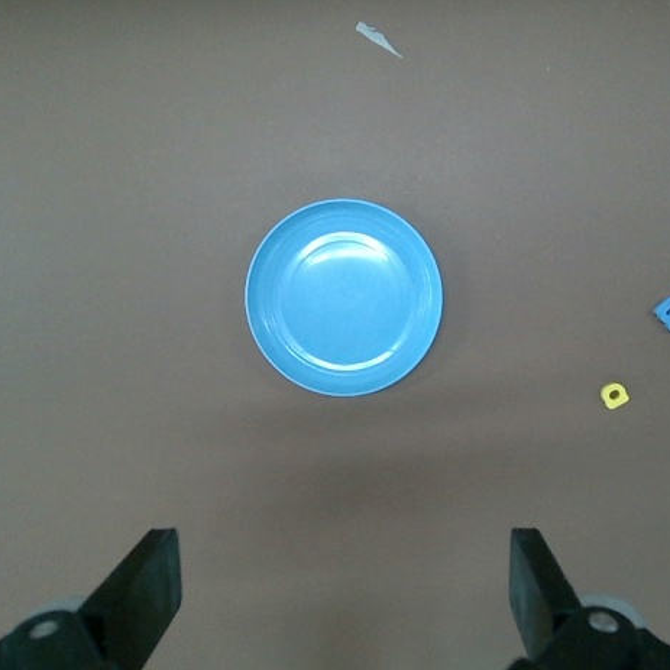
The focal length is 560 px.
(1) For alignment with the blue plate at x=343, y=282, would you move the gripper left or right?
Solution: left
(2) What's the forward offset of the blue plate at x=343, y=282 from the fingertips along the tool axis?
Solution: 42.4 centimeters
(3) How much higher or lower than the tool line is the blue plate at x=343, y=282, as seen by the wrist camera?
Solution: up by 7.3 centimeters
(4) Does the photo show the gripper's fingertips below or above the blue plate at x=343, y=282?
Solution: below
